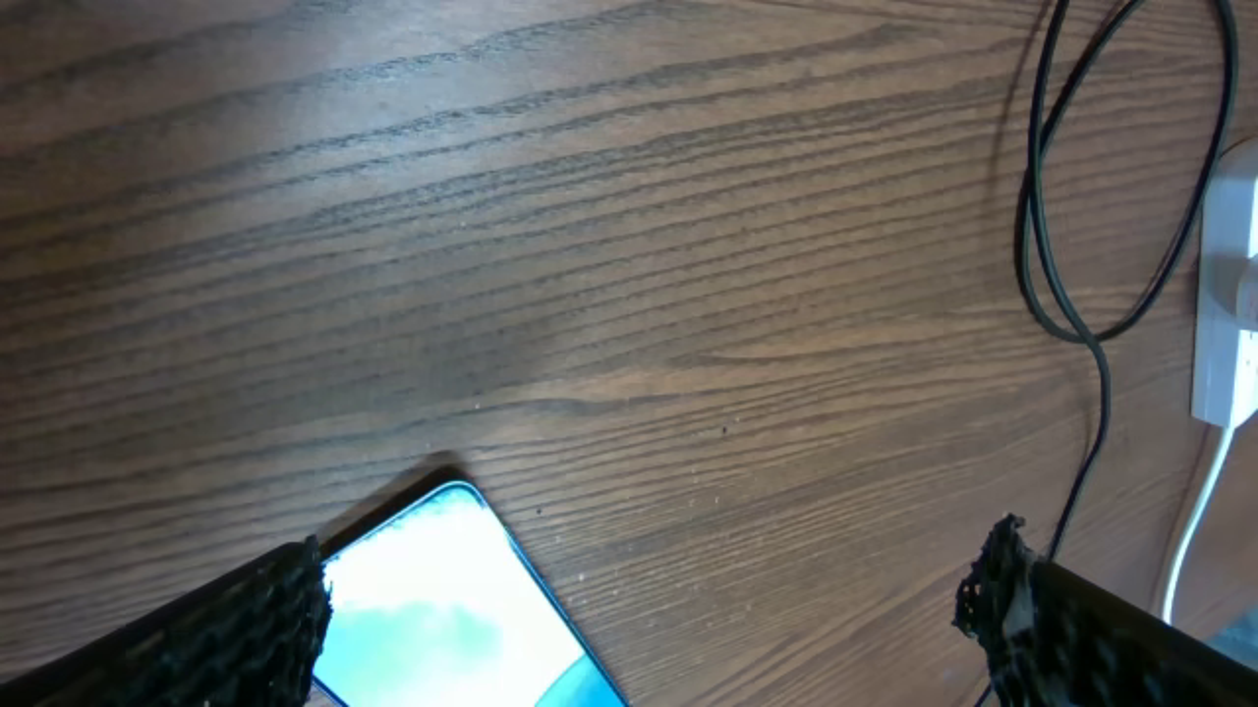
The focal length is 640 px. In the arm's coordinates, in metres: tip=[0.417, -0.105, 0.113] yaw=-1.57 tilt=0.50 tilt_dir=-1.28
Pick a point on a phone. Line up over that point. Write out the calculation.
Phone: at (453, 631)
Going straight down, the gripper lands at: (449, 354)
Error right in the picture ≈ -0.007 m
Error up in the picture ≈ -0.098 m
Picture right, in the arm's axes = (cos(yaw), sin(yaw)) = (cos(-1.57), sin(-1.57)) = (0.001, -1.000)
Picture up, in the arm's axes = (-sin(yaw), cos(yaw)) = (1.000, 0.001)
Move = error right × picture right + error up × picture up = -0.007 × (0.001, -1.000) + (-0.098) × (1.000, 0.001) = (-0.098, 0.007) m
New position = tip + move = (0.417, -0.105) + (-0.098, 0.007) = (0.319, -0.098) m
Distance to move = √((-0.098)² + 0.007²) = 0.098 m
Already lined up (within 0.02 m)? 0.098 ≥ 0.02, so no
